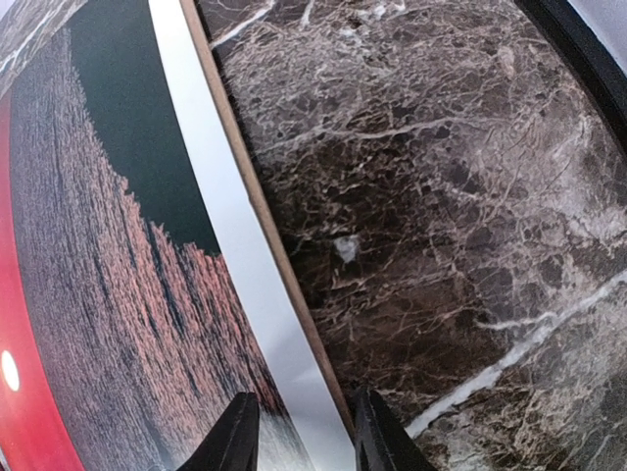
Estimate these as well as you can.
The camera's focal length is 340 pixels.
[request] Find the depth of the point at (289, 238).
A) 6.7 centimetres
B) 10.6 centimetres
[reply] B
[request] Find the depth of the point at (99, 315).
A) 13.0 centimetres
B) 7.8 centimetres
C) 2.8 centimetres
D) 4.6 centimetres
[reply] A
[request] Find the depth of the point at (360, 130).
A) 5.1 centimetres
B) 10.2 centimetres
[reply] B
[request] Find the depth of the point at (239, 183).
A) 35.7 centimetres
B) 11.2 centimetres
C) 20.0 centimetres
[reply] B
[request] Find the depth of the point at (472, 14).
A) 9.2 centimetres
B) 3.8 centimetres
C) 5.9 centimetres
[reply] A
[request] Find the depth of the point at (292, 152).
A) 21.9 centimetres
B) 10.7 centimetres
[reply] B
